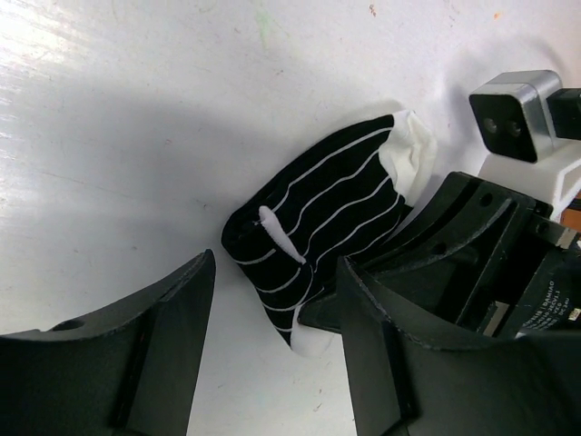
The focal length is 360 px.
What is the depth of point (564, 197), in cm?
18.2
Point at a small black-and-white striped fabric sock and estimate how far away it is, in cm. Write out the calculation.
Position in the image: (333, 204)
Edge pixels: (263, 305), (379, 117)
Size in pixels = √((379 − 263)² + (305 − 117)²) = 221 px
Actual size ≈ 12.0 cm
Distance from the camera = focal length × actual size / size in pixels = 360 × 12.0 / 221 = 19.5 cm
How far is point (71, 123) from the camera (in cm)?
13.1
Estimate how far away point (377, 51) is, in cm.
19.1
